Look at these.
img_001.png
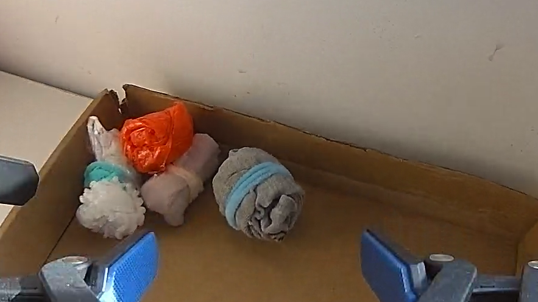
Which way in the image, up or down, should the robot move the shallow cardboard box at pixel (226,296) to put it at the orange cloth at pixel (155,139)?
Up.
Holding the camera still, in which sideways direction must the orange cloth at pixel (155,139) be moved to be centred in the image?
Right.
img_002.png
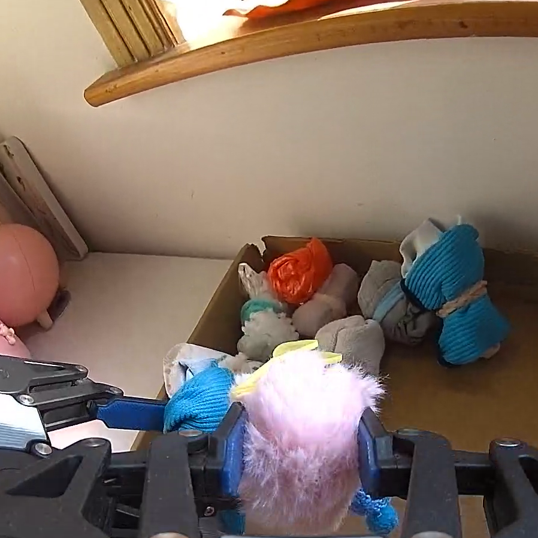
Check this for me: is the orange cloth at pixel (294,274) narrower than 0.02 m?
No.
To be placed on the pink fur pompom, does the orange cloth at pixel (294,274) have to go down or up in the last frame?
Down.
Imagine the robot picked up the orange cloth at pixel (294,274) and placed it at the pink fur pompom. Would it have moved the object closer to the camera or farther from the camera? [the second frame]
Closer.
